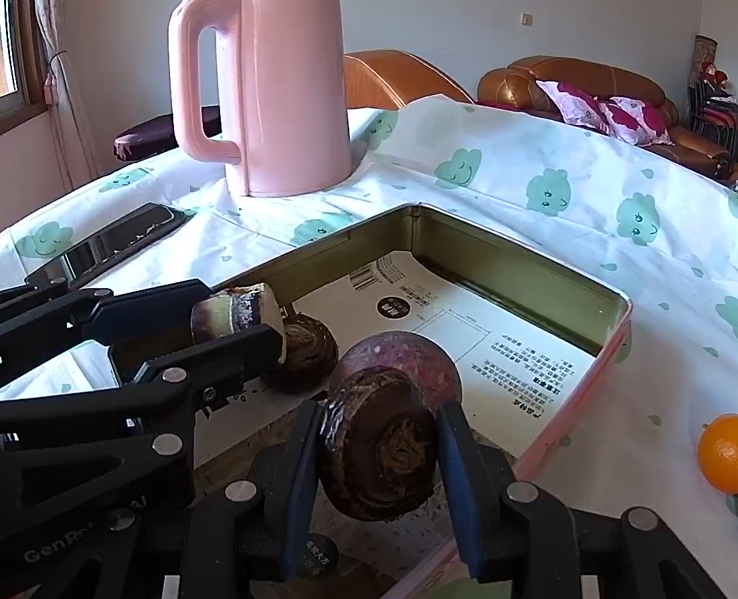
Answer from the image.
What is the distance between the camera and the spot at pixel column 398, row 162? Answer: 0.424m
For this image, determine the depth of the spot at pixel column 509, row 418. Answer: 0.173m
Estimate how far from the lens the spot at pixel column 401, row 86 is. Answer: 1.177m
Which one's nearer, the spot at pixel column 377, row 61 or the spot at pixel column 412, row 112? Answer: The spot at pixel column 412, row 112
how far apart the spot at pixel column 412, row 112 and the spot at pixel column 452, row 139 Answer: 0.065m
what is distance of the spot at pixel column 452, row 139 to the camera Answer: 0.410m
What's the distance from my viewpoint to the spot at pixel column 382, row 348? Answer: 0.146m
